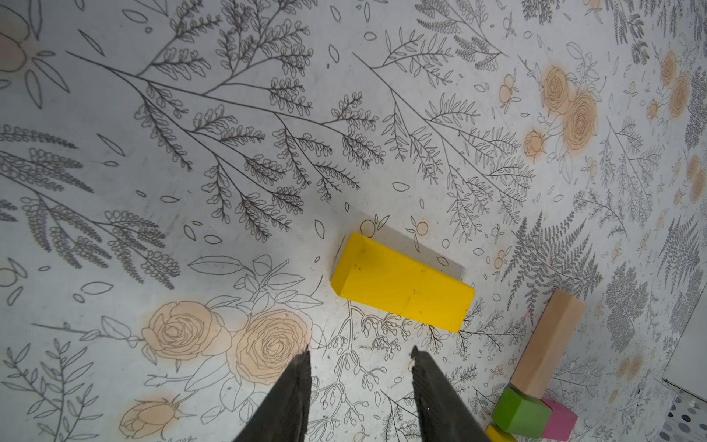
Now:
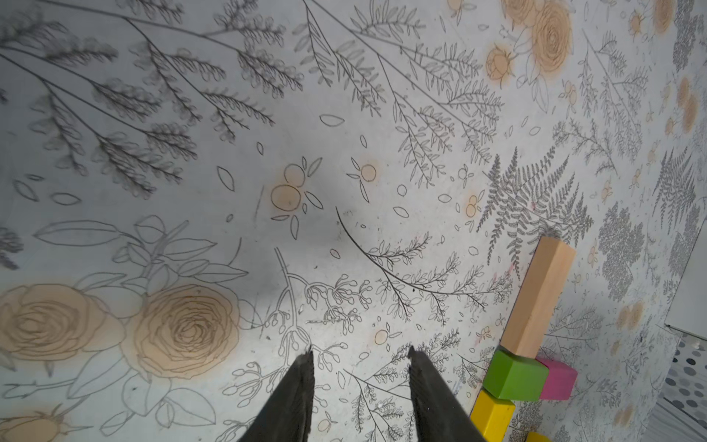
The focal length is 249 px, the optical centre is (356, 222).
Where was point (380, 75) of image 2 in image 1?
[441, 152]
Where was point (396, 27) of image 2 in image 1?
[457, 116]
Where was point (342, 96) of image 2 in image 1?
[410, 168]
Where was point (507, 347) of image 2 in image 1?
[516, 385]
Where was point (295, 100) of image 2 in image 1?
[376, 171]
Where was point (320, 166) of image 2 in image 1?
[387, 222]
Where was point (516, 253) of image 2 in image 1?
[532, 302]
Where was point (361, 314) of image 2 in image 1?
[400, 344]
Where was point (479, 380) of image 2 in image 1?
[489, 413]
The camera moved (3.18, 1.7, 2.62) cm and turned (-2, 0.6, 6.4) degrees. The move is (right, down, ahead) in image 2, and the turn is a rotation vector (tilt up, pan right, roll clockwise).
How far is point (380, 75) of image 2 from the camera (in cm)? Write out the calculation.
In image 1: (441, 152)
Lens distortion: small, but non-square pixels can throw off triangulation
Estimated depth ≈ 11.8 cm
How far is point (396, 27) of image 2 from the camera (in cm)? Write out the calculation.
In image 1: (457, 116)
Lens distortion: small, but non-square pixels can throw off triangulation
Estimated depth ≈ 11.8 cm
